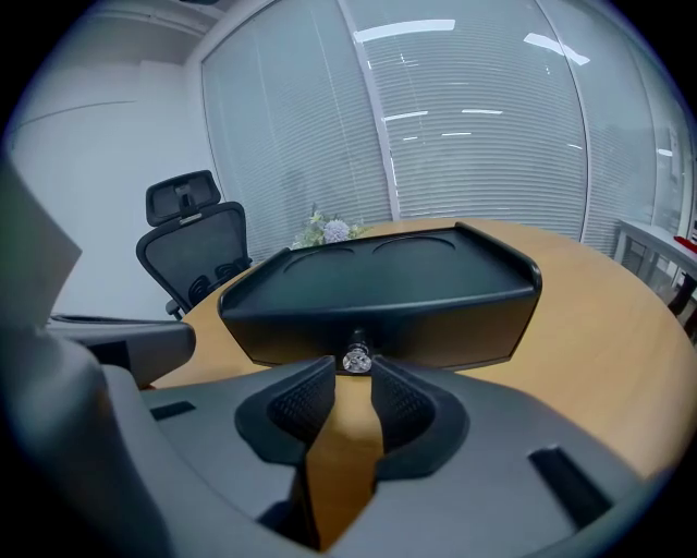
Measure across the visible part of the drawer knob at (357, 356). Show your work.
True size: about 2.7 cm
Edge pixels: (357, 328), (357, 374)
Apparent size = 374 - 328 = 46 px
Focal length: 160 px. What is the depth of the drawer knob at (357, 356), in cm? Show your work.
Depth = focal length * true size / apparent size = 160 * 2.7 / 46 = 9.4 cm
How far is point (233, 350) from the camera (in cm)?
16.5
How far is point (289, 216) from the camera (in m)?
0.845
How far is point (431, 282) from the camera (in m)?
0.095
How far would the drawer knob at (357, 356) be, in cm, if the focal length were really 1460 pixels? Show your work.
Depth = focal length * true size / apparent size = 1460 * 2.7 / 46 = 85.7 cm
